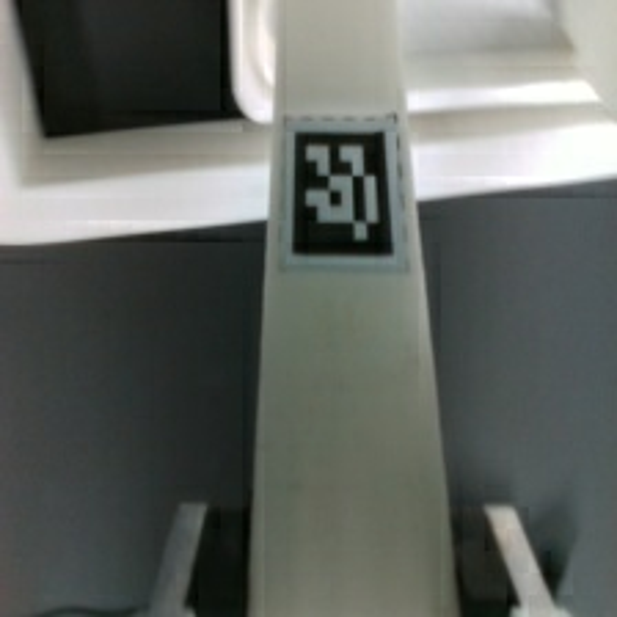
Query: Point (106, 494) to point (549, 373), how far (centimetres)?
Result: 36.9 cm
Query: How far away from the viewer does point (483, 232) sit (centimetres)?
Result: 29.5 cm
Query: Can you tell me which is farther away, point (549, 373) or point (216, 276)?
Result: Point (549, 373)
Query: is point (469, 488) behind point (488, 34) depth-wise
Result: Yes
